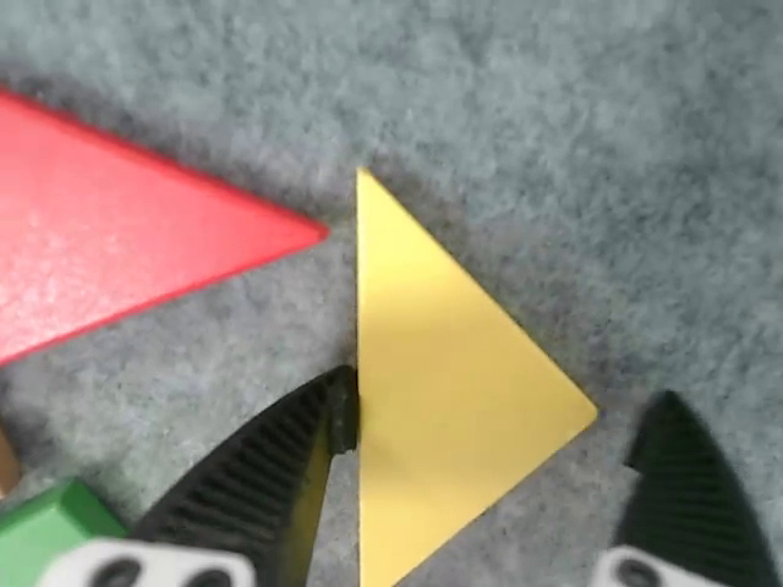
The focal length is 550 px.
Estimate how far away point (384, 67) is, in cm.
10.1
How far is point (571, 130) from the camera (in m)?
0.106
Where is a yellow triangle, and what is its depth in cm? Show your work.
Pixel: (469, 406)
Edges: (359, 378), (566, 376)
Span in pixels = √((566 − 359)² + (378 − 376)²) = 207 px
Real span ≈ 4.4 cm
Depth = focal length × real span / span in pixels = 550 × 4.4 / 207 = 11.7 cm
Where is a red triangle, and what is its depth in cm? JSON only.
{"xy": [113, 231], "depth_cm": 10.3}
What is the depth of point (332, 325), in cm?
11.7
